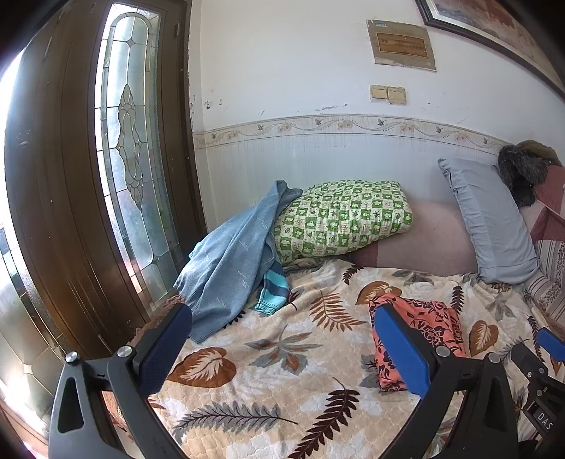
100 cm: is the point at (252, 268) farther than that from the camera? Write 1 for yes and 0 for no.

0

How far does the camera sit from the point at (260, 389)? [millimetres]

354 mm.

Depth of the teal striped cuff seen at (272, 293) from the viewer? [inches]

25.0 in.

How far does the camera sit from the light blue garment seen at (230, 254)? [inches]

26.0 in.

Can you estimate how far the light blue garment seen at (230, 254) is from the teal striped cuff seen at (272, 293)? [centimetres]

17.7 cm.

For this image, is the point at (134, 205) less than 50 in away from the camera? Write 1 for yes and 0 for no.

1

